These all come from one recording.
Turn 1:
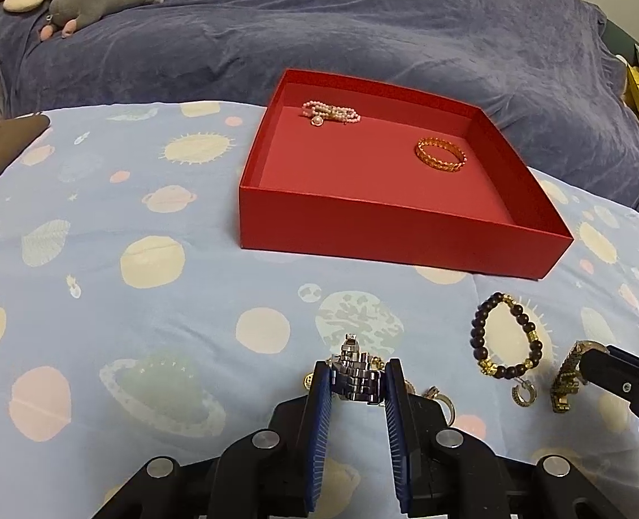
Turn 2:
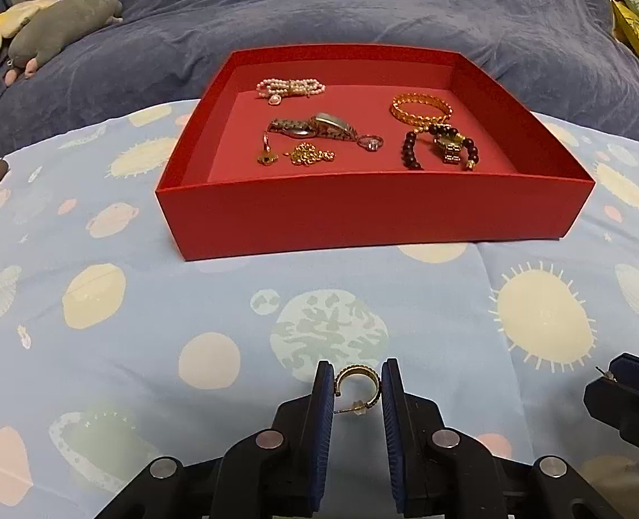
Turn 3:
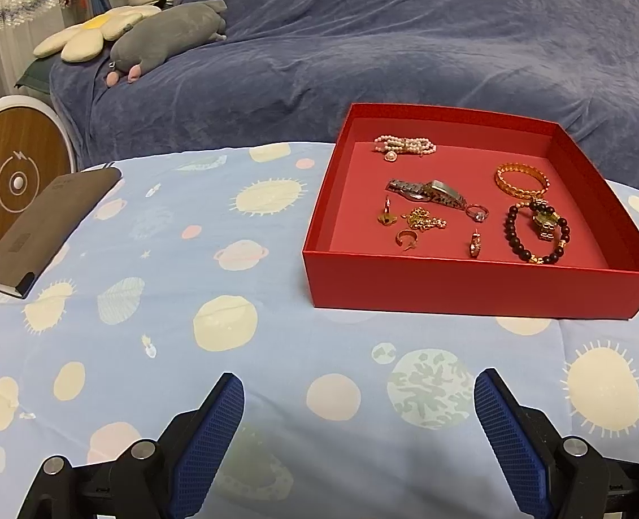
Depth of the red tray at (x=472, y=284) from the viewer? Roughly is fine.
The camera is 188 millimetres from the red tray at (x=472, y=284).
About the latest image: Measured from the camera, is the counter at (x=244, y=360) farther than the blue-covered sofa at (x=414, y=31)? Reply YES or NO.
NO
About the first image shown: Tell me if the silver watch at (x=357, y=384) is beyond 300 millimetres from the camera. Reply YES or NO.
NO
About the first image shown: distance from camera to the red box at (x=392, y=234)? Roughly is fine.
Roughly 219 millimetres.
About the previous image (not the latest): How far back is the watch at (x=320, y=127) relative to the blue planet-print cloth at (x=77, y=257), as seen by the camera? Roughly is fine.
It's 74 millimetres farther away.
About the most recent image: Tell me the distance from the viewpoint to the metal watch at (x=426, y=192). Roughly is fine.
It's roughly 295 millimetres from the lens.
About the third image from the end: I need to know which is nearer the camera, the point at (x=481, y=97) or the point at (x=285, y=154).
the point at (x=285, y=154)
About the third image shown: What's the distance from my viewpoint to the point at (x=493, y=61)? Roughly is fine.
I'd say 671 millimetres.
